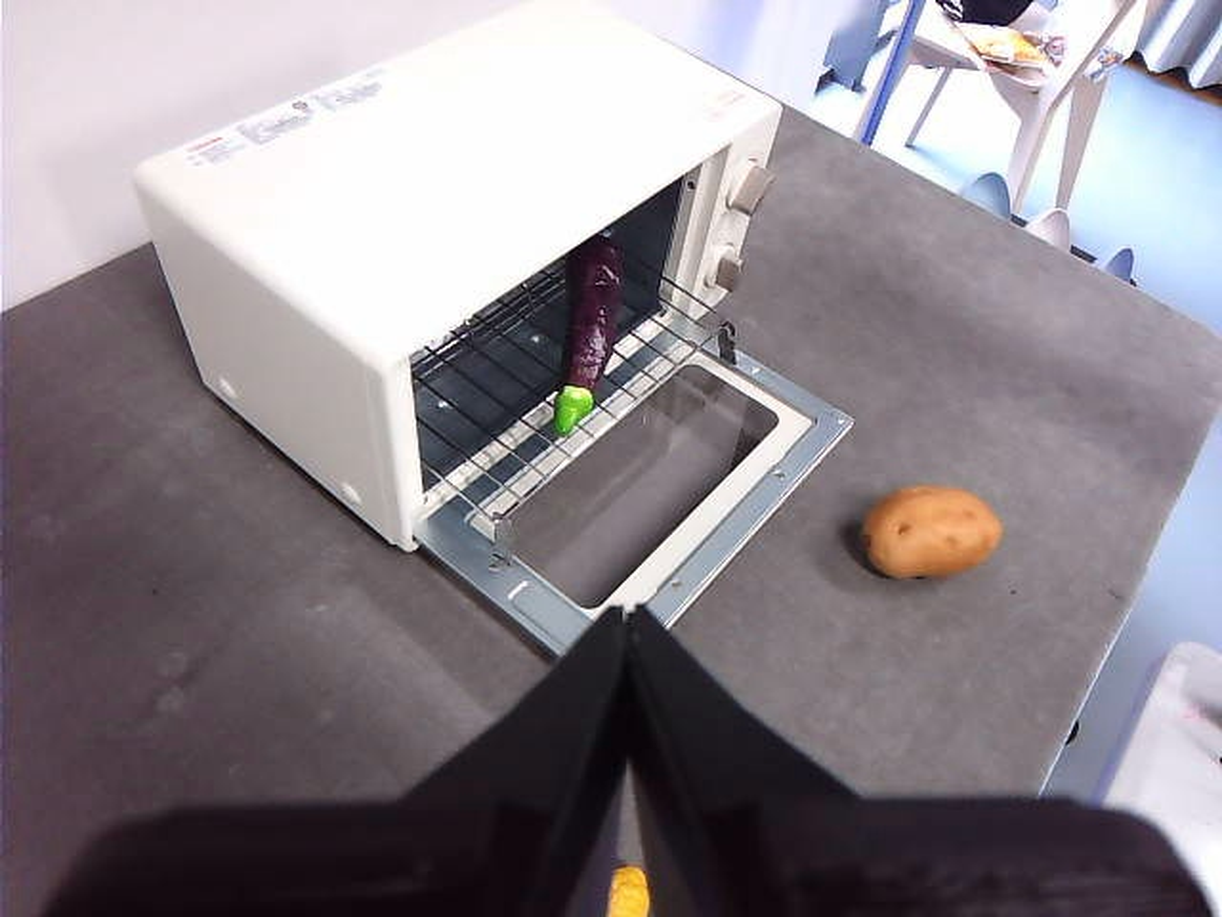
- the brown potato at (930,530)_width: 63 mm
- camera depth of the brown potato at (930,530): 583 mm
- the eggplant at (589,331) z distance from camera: 568 mm
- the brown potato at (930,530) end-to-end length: 94 mm
